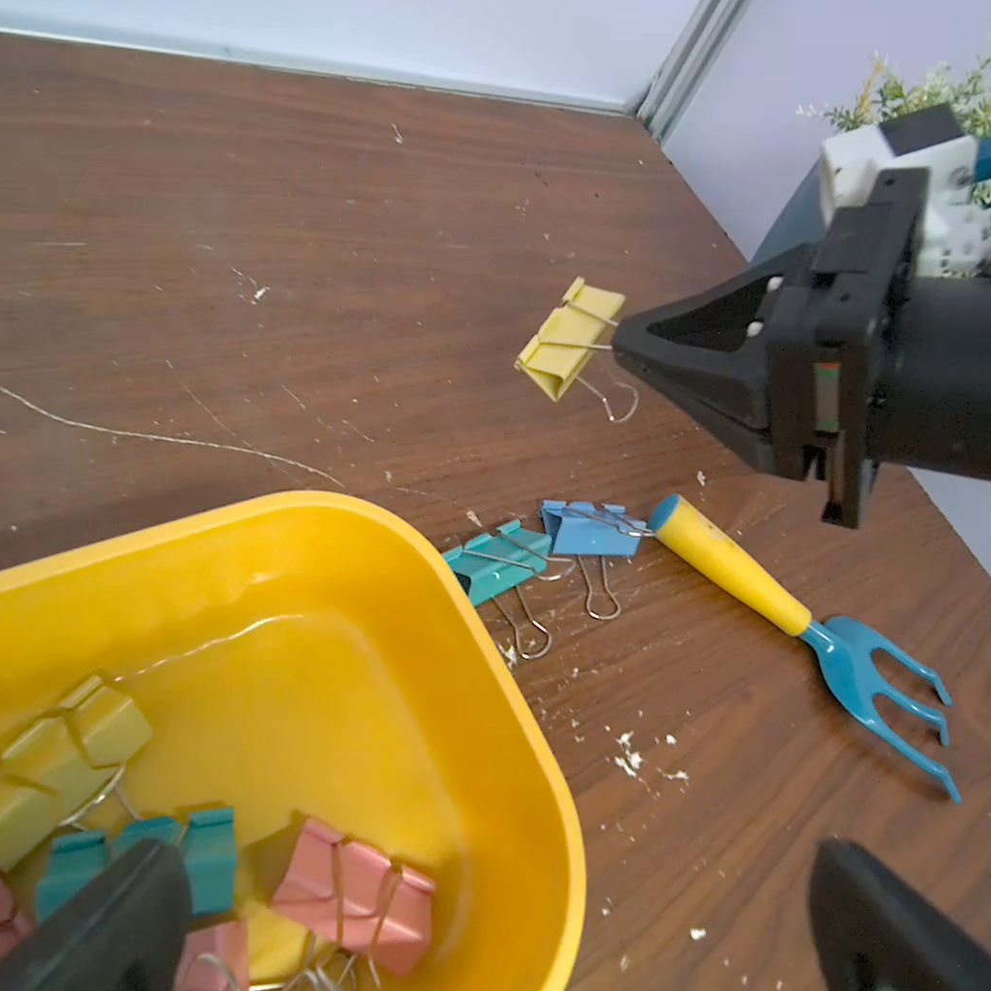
<question>Seen in this image, does the gripper lie right or left of the yellow clip at 568,338?</question>
<answer>left</answer>
<question>Does the yellow clip at 568,338 need to move down or up in the image so that it reaches the teal binder clip at 497,559?</question>
<answer>down</answer>
